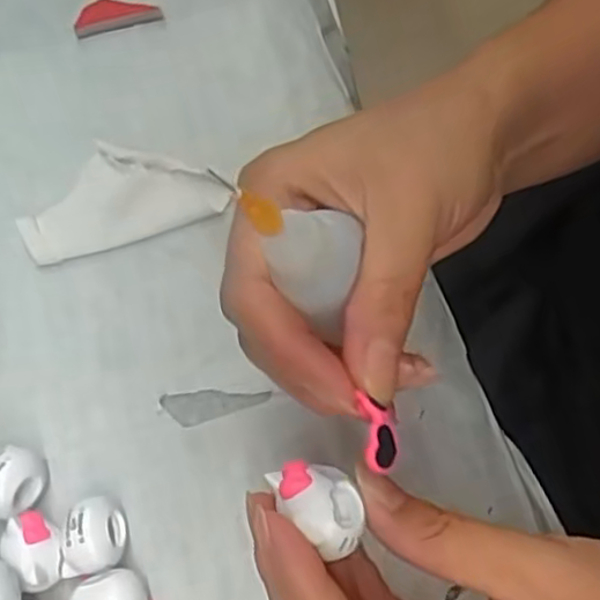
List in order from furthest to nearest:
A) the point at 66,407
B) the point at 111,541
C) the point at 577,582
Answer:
the point at 66,407 > the point at 111,541 > the point at 577,582

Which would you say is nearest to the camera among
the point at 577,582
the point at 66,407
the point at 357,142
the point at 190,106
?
the point at 577,582

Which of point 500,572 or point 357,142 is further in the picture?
point 357,142

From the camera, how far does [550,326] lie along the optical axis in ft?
1.23

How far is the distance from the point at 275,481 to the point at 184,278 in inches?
4.91

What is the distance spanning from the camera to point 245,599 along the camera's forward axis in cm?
25.3

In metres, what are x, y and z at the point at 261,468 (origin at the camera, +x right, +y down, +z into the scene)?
(-0.014, 0.060, 0.267)

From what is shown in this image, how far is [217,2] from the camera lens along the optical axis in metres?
0.35

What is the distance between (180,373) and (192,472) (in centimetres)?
3.8

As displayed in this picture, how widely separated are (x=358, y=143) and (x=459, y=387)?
0.12m

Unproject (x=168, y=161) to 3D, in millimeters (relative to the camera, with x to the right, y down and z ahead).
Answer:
(-54, -56, 311)

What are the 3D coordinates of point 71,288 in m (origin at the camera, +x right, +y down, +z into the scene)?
(-0.091, -0.004, 0.297)

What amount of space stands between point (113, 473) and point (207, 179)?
0.399ft

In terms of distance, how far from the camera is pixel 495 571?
186 mm

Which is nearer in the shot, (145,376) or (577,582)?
(577,582)

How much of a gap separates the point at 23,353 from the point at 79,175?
7.9 cm

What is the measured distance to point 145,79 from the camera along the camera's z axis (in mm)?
335

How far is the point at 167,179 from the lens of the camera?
30.9 cm

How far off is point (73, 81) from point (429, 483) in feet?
0.74

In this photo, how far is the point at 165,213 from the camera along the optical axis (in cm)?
30.5

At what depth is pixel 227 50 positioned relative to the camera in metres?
0.34

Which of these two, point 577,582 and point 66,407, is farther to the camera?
point 66,407

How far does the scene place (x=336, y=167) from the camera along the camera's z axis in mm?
206
